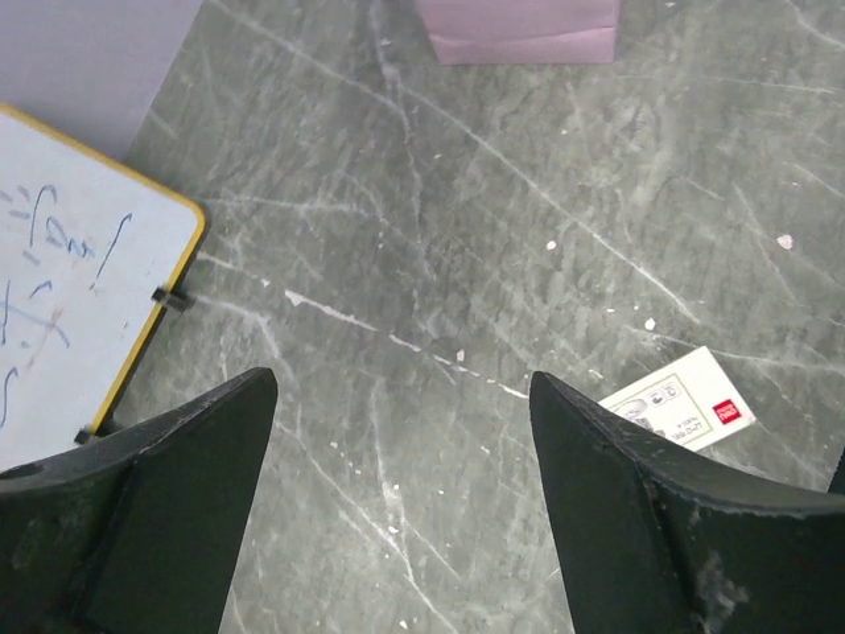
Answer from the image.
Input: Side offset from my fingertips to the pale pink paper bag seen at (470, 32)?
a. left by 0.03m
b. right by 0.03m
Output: b
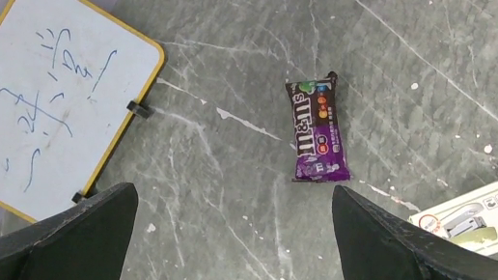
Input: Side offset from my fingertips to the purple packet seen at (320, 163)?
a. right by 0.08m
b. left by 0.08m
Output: a
